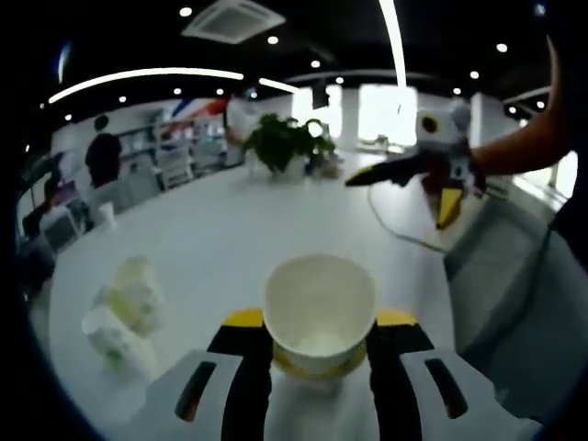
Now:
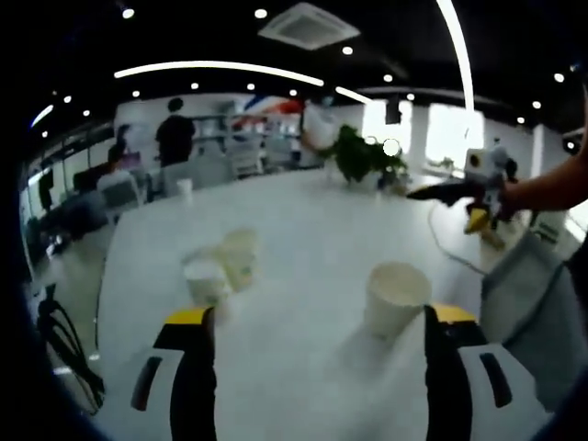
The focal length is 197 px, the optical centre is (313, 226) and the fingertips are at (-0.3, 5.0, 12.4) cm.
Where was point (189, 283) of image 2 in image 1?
[89, 338]
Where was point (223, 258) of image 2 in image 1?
[115, 300]
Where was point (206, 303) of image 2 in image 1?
[112, 359]
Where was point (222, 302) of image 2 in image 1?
[125, 356]
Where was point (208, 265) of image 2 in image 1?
[98, 315]
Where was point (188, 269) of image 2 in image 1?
[84, 322]
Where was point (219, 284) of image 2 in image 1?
[113, 336]
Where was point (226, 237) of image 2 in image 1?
[119, 271]
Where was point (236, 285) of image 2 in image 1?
[140, 328]
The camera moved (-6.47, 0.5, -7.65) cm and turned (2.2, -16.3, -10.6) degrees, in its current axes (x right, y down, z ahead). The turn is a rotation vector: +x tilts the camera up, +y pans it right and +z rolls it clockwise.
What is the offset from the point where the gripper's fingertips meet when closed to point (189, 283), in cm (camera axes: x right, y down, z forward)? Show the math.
In image 1: (89, 338)
Lens distortion: too large to triangulate
Depth by eye ≈ 19.9 cm
Right of the camera ≈ -15.2 cm
Down from the camera ≈ 7.1 cm
Offset = (right, down, depth) - fingertips = (-15.2, 7.1, 19.9) - (-0.3, 5.0, 12.4) = (-14.9, 2.1, 7.5) cm
Between the fingers? no
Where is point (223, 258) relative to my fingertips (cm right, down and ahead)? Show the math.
In image 1: (115, 300)
Lens distortion: too large to triangulate
Depth by eye ≈ 27.0 cm
Right of the camera ≈ -13.4 cm
Down from the camera ≈ 4.9 cm
Offset = (right, down, depth) - fingertips = (-13.4, 4.9, 27.0) - (-0.3, 5.0, 12.4) = (-13.1, -0.1, 14.6) cm
Between the fingers? no
